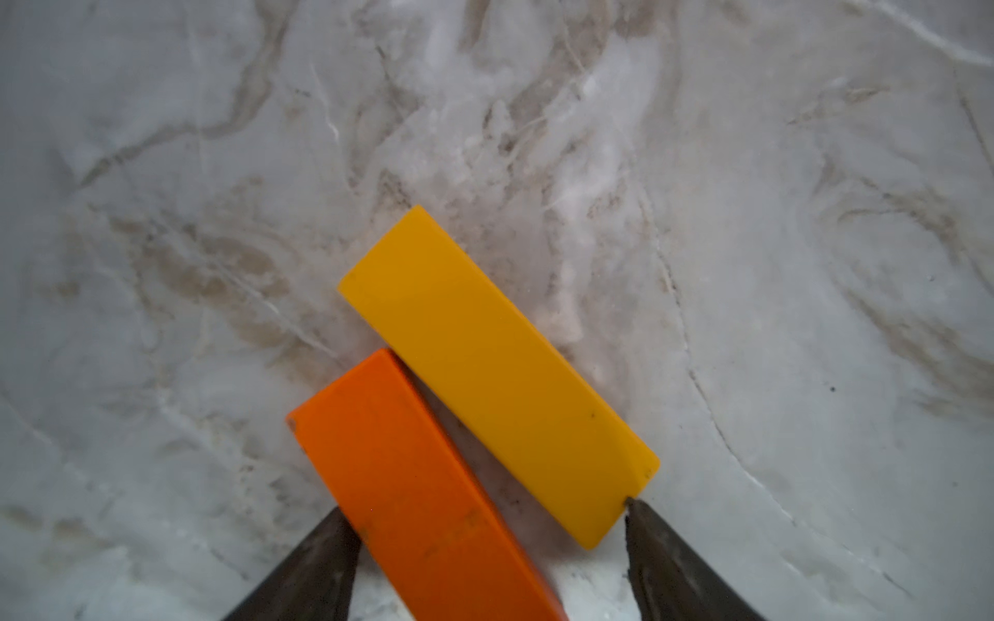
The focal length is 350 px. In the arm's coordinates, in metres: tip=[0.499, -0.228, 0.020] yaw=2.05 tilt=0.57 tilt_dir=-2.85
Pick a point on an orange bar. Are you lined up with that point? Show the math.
Orange bar: pixel (410, 485)
Spot straight below the gripper: (491, 520)
Error right in the picture ≈ -0.021 m
Error up in the picture ≈ 0.014 m
Picture right, in the arm's axes = (cos(yaw), sin(yaw)) = (cos(2.05), sin(2.05)) = (-0.461, 0.887)
Picture up, in the arm's axes = (-sin(yaw), cos(yaw)) = (-0.887, -0.461)
Move = error right * picture right + error up * picture up = -0.021 * (-0.461, 0.887) + 0.014 * (-0.887, -0.461) = (-0.003, -0.025) m
New position = tip + move = (0.499, -0.228) + (-0.003, -0.025) = (0.496, -0.253) m
Distance to move = sqrt((-0.003)^2 + (-0.025)^2) = 0.025 m
Lined up (within 0.02 m)? 0.025 >= 0.02, so no
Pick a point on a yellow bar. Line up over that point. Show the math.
Yellow bar: pixel (485, 366)
Spot straight below the gripper: (491, 520)
Error right in the picture ≈ -0.003 m
Error up in the picture ≈ 0.039 m
Picture right, in the arm's axes = (cos(yaw), sin(yaw)) = (cos(2.05), sin(2.05)) = (-0.461, 0.887)
Picture up, in the arm's axes = (-sin(yaw), cos(yaw)) = (-0.887, -0.461)
Move = error right * picture right + error up * picture up = -0.003 * (-0.461, 0.887) + 0.039 * (-0.887, -0.461) = (-0.033, -0.021) m
New position = tip + move = (0.499, -0.228) + (-0.033, -0.021) = (0.466, -0.249) m
Distance to move = sqrt((-0.033)^2 + (-0.021)^2) = 0.039 m
Lined up to begin with (within 0.02 m)? 0.039 >= 0.02, so no
